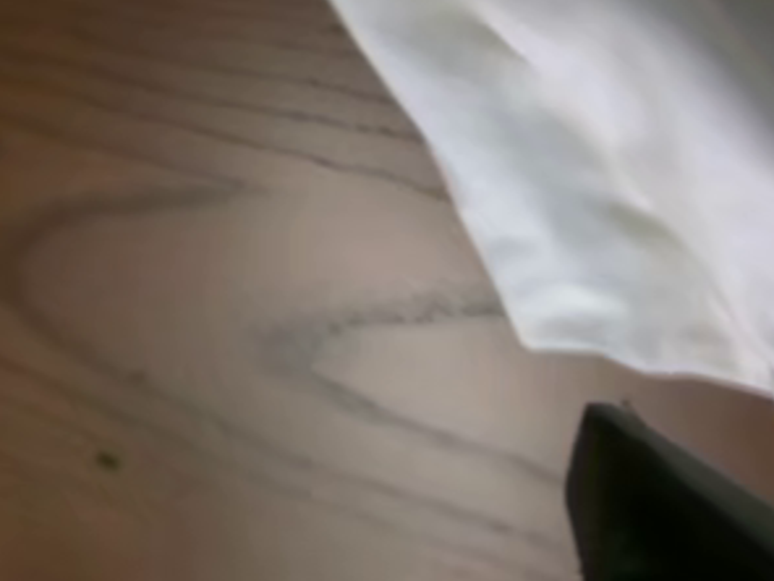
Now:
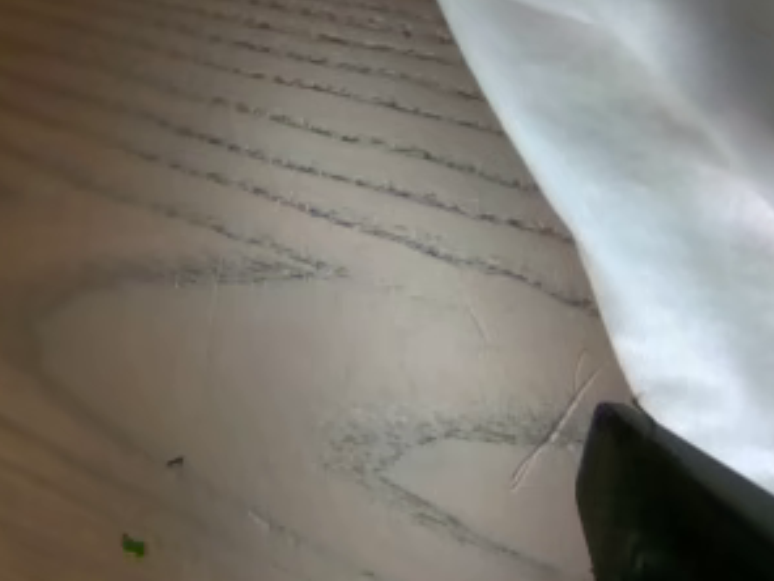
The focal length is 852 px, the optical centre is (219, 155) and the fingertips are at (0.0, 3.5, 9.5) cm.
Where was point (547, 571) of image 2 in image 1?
[443, 438]
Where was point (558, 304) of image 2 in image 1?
[423, 196]
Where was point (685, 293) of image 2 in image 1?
[501, 164]
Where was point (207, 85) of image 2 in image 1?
[143, 40]
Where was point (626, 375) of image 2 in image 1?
[472, 242]
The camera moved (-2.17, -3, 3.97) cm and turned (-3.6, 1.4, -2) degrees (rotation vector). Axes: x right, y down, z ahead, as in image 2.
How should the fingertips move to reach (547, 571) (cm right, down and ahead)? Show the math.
In image 1: (443, 438)
Lens distortion: small
With the camera's turn undone = (443, 438) rotated by (3.6, -1.4, 2) degrees = (408, 385)
Disparity in y = 385 - 571 = -186 px
Pixels from centre = 385 - 155 = 230 px
Depth = (focal length * move down - pixels from centre * move ahead) / disparity = (852 * (-3) - 230 * 3.97) / (-186) = (-2556 - 913.1) / (-186) = -3469.1 / (-186) = 18.7 cm
Right of the camera = (x - centre x) * depth / focal length = (547 - 219) * 18.7 / 852 = 7.2 cm
Down from the camera = (y - centre y) * depth / focal length = (571 - 155) * 18.7 / 852 = 9.1 cm
From the fingertips = (right, down, depth) - fingertips = (7.2, 9.1, 18.7) - (0.0, 3.5, 9.5) = (7.2, 5.6, 9.2) cm
Between the fingers? no
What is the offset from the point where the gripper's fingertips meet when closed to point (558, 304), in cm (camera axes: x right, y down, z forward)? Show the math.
In image 1: (423, 196)
Lens distortion: small
With the camera's turn undone = (423, 196) rotated by (3.6, -1.4, 2) degrees = (400, 149)
Disparity in x = 400 - 558 = -158 px
Pixels from centre = 400 - 219 = 181 px
Depth = (focal length * move right - pixels from centre * move ahead) / disparity = (852 * (-2.17) - 181 * 3.97) / (-158) = (-1848.84 - 718.57) / (-158) = -2567.41 / (-158) = 16.2 cm
Right of the camera = (x - centre x) * depth / focal length = (558 - 219) * 16.2 / 852 = 6.4 cm
Down from the camera = (y - centre y) * depth / focal length = (304 - 155) * 16.2 / 852 = 2.8 cm
From the fingertips = (right, down, depth) - fingertips = (6.4, 2.8, 16.2) - (0.0, 3.5, 9.5) = (6.4, -0.7, 6.7) cm
Between the fingers? no
